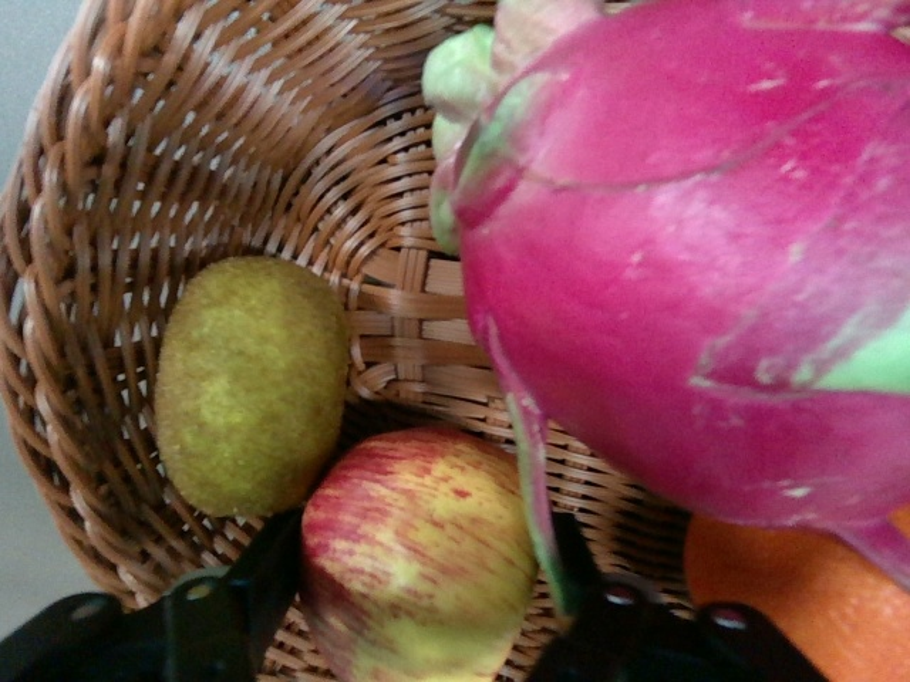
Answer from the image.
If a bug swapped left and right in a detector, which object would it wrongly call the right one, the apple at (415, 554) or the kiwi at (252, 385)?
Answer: The kiwi.
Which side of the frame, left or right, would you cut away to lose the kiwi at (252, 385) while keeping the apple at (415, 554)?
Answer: Left.
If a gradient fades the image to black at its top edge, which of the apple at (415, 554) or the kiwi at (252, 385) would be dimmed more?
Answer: The kiwi.
